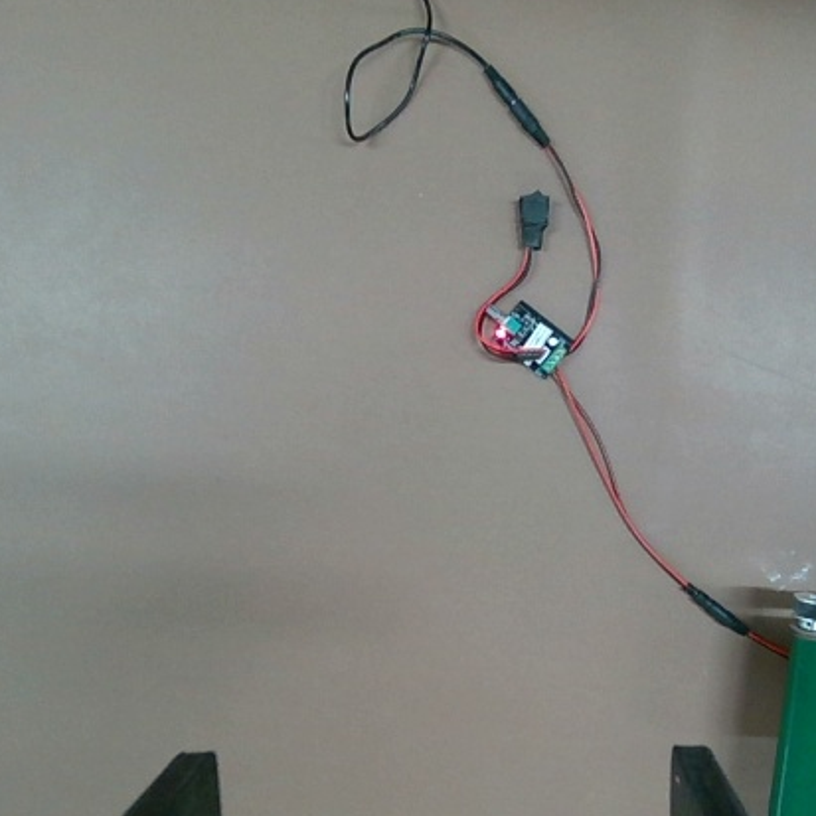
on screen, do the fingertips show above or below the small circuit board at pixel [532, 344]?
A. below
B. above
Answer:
A
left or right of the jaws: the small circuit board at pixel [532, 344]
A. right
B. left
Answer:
A
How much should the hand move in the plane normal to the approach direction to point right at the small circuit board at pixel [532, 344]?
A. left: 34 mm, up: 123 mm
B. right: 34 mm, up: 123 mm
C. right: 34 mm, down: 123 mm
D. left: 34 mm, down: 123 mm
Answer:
B
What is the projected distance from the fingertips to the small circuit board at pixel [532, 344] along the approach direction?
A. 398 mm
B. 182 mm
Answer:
A
